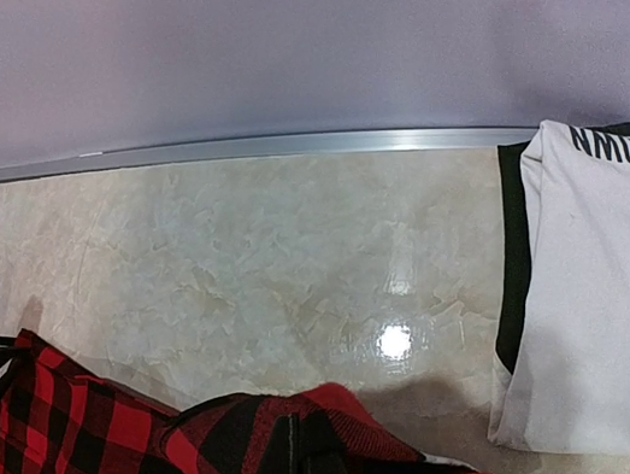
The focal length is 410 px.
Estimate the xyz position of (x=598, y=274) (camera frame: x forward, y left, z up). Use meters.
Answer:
(0.199, -0.164, -0.023)

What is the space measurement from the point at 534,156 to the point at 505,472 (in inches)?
8.25

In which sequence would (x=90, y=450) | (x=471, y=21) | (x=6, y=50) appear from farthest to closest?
(x=90, y=450) → (x=6, y=50) → (x=471, y=21)

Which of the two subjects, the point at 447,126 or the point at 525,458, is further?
the point at 447,126

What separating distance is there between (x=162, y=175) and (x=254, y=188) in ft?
0.362

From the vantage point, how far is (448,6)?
19.2cm

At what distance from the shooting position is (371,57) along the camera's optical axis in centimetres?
24.6

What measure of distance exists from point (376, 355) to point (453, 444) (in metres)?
0.083

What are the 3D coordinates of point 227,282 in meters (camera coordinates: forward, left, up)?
(0.327, 0.071, -0.037)

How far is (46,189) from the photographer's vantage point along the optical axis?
455 mm

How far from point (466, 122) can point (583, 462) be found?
0.866 ft

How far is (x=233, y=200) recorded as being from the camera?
1.140 feet

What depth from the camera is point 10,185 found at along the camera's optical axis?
0.499 m

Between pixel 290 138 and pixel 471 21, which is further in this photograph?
pixel 290 138

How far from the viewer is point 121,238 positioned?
1.250ft

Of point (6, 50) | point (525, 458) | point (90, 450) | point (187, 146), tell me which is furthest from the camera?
point (187, 146)

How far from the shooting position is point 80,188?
1.404 feet

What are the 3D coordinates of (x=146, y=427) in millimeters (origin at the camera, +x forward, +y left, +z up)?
(293, 136, -158)

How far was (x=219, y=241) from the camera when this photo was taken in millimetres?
340

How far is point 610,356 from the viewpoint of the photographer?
0.622ft

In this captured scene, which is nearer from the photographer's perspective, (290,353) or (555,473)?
(555,473)

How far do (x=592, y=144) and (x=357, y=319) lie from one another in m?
0.204

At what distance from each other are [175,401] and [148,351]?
0.052 m
